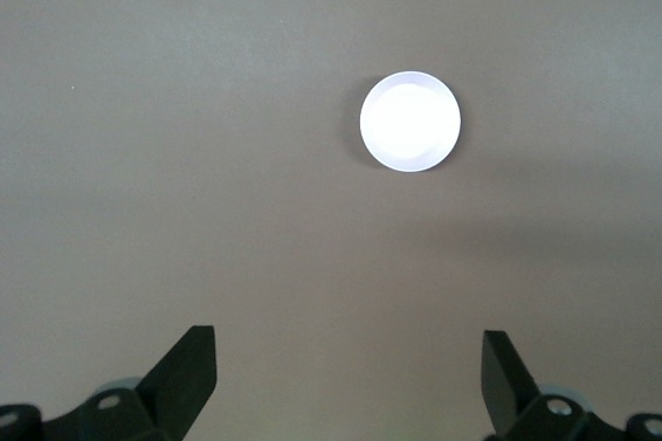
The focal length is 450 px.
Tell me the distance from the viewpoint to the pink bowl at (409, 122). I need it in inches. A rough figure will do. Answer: The depth is 23 in.
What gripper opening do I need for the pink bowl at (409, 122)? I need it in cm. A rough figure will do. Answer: Looks like 12 cm.
